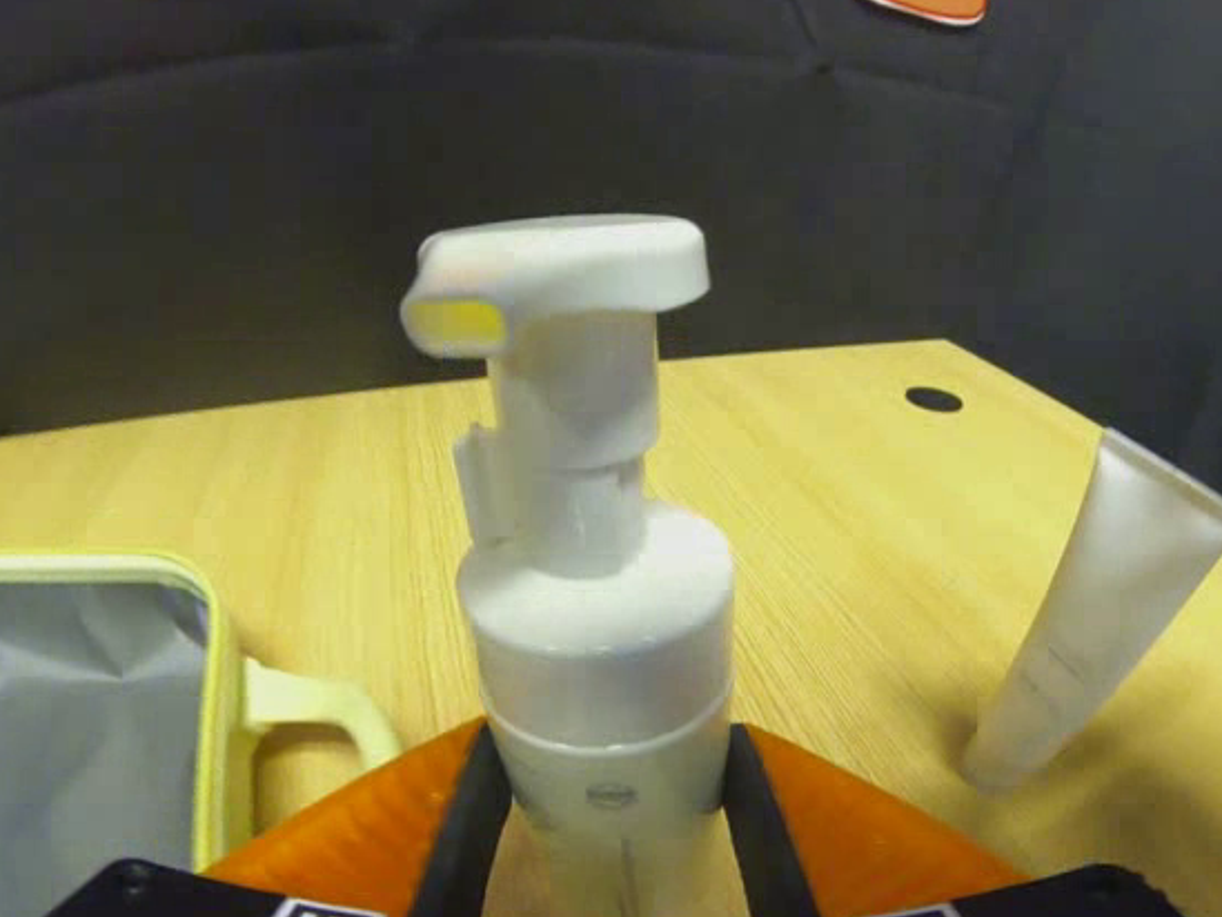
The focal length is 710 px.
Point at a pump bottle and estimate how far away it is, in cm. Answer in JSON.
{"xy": [595, 608], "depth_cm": 10.1}
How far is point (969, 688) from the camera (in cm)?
30.4
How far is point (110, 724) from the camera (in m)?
0.260
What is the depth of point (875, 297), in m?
0.700
